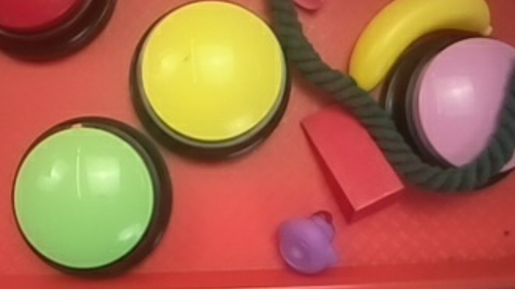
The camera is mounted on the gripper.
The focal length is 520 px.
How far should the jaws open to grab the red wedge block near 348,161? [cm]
3 cm
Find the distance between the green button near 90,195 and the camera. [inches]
10 in
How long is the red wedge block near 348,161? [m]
0.06 m
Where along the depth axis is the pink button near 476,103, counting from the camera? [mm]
255 mm
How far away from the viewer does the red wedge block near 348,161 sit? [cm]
28 cm
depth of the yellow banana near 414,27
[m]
0.27 m
